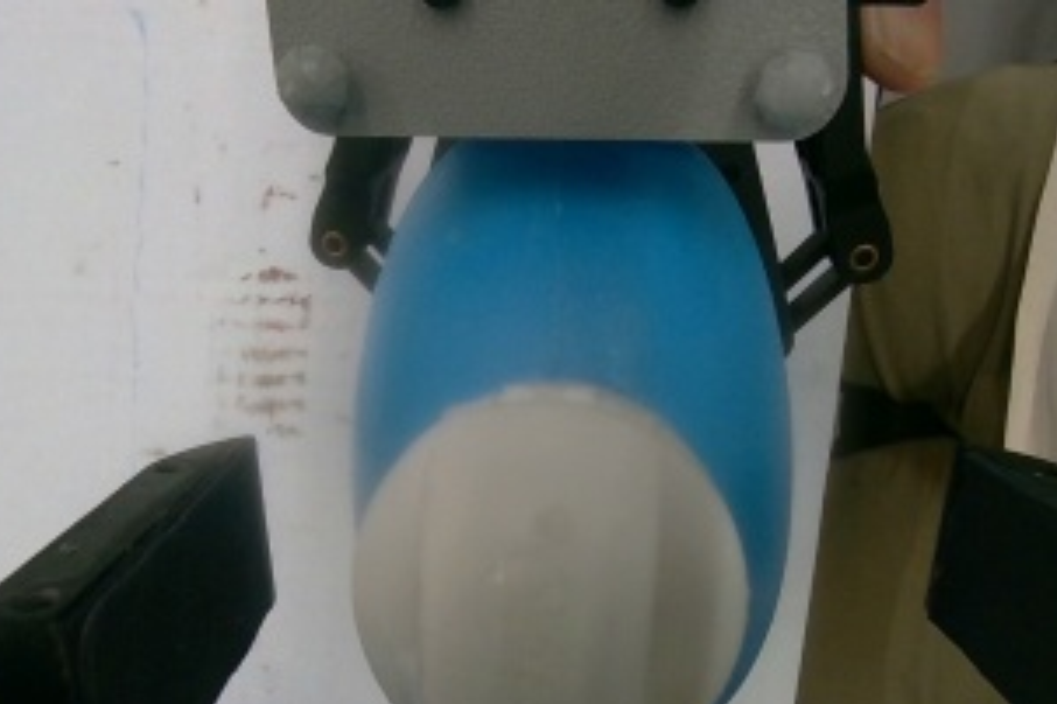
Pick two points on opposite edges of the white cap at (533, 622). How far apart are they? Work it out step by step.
True size ≈ 3.1 cm
Edge pixels: (386, 689), (733, 532)
Apparent size = sqrt((733 - 386)^2 + (689 - 532)^2) = 381 px
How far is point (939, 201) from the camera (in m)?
0.374
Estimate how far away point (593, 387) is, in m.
0.063
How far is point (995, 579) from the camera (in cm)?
9.9
